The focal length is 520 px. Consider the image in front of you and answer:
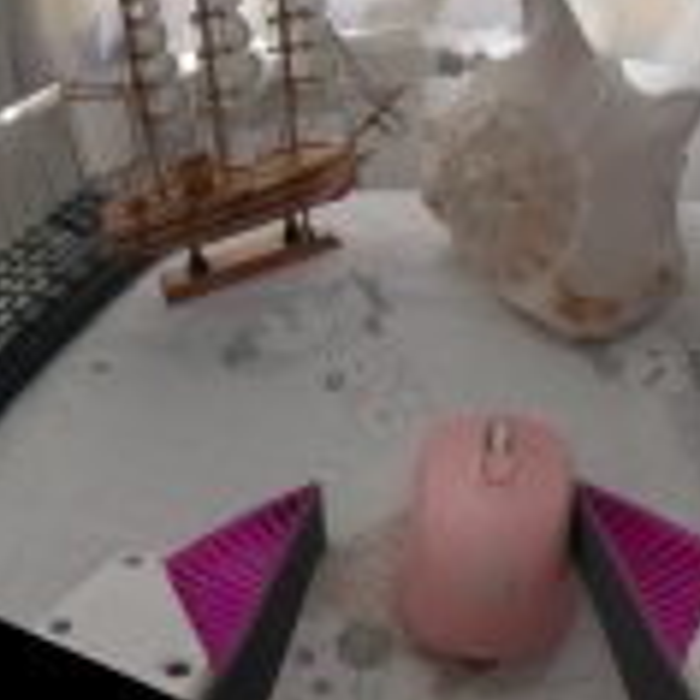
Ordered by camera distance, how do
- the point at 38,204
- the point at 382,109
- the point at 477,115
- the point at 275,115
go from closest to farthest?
the point at 477,115
the point at 275,115
the point at 382,109
the point at 38,204

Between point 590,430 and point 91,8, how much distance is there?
2.608ft

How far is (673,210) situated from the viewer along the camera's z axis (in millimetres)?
246

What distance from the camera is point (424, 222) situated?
0.388 m

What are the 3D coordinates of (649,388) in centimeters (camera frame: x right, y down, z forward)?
(15.2, 2.3, 23.5)

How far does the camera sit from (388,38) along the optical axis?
501mm

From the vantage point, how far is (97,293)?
339 millimetres

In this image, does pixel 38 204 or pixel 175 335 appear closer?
pixel 175 335

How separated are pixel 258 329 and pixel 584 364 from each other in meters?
0.190

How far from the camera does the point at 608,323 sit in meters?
0.263

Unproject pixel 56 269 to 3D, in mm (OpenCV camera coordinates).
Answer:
(-221, -51, 335)

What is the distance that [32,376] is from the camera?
11.59 inches

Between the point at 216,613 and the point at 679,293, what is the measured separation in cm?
32.2

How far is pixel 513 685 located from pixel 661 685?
0.104 metres

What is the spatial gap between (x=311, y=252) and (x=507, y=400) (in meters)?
0.186

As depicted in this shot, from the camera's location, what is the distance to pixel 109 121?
0.257m

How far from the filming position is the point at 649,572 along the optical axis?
94mm

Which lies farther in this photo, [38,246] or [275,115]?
[38,246]

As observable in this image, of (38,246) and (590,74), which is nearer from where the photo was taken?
(590,74)

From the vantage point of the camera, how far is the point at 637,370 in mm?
246

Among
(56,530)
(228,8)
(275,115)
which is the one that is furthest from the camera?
(275,115)

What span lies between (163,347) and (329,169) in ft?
0.525

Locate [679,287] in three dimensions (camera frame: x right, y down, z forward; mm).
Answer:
(214, -38, 290)
